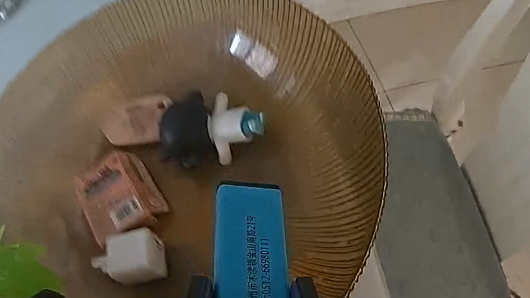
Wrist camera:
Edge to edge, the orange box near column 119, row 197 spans 51 millimeters.
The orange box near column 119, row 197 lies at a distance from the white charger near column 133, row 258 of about 45 millimeters.
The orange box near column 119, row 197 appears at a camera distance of 245 millimeters.
